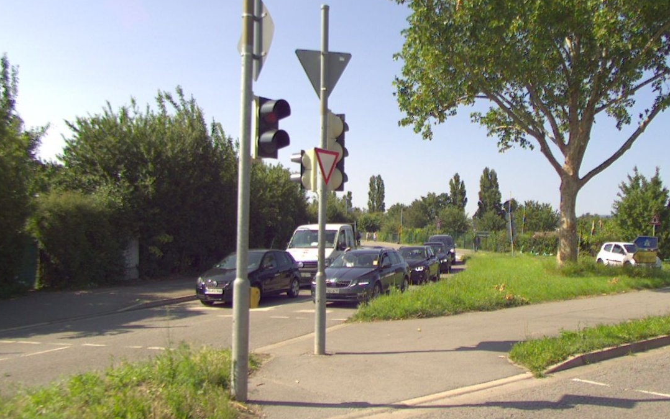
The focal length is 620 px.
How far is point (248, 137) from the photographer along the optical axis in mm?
6058

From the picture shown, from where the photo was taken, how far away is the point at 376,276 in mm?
15821

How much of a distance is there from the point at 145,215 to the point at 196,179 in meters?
2.84

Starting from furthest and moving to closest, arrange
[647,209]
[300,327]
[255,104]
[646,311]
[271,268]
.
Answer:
[647,209] > [271,268] > [646,311] > [300,327] > [255,104]

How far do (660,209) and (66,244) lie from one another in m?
44.6

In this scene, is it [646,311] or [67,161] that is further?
[67,161]

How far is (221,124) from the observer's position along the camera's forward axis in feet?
97.7

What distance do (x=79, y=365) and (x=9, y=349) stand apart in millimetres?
2690

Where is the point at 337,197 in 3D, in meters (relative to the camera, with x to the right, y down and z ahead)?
(0.29, -1.16, 65.83)

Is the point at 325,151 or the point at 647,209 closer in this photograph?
the point at 325,151

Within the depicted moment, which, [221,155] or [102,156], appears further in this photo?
[221,155]

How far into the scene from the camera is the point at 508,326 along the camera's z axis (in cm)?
1119

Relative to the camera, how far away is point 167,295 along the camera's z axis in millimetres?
18056

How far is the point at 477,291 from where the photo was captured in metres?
15.8

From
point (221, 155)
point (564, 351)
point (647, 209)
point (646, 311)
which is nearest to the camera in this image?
point (564, 351)

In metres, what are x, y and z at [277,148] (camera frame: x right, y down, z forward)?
(-0.55, -0.56, 6.07)

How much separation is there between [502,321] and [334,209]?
5089 cm

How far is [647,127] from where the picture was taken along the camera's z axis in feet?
70.2

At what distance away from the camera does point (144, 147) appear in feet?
71.7

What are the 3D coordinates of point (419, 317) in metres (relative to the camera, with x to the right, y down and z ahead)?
(1.82, 2.21, 12.93)

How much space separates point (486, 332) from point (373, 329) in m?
2.12

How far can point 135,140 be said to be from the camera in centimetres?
2227

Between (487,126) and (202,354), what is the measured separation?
74.9 feet
